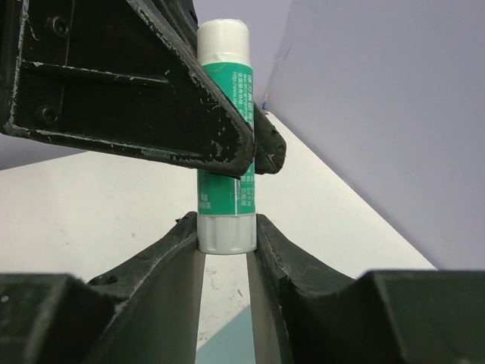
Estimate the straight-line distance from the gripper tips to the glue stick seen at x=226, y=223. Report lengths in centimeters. Roughly 4.9cm
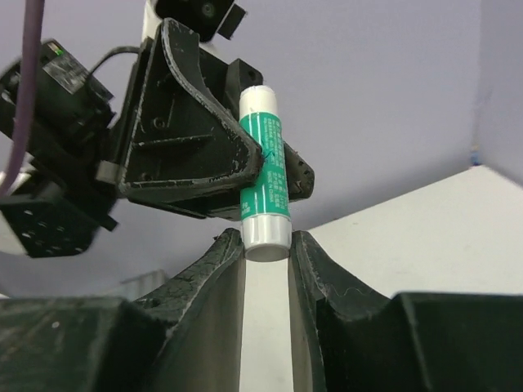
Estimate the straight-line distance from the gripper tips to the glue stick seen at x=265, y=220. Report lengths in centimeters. Roughly 2.2cm
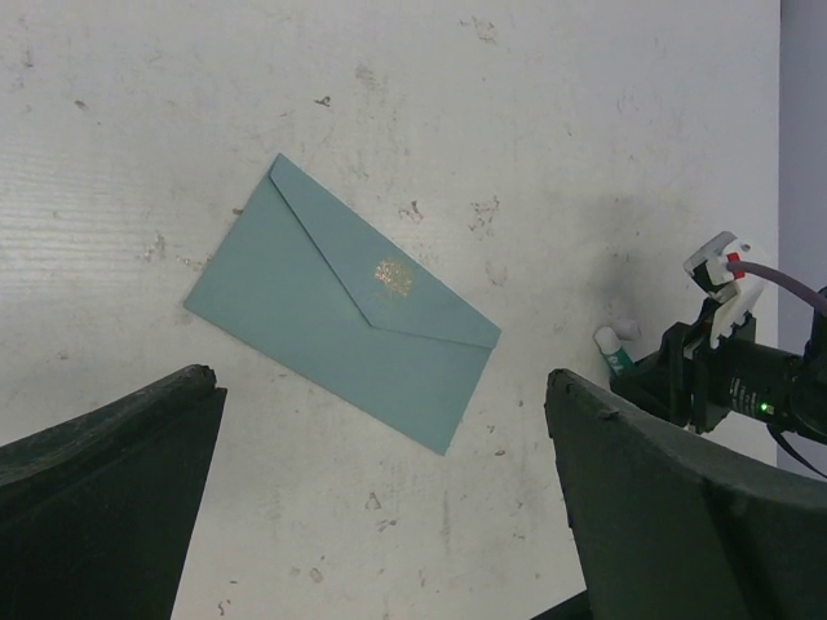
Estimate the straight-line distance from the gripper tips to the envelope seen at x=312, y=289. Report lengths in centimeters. Roughly 22.0cm
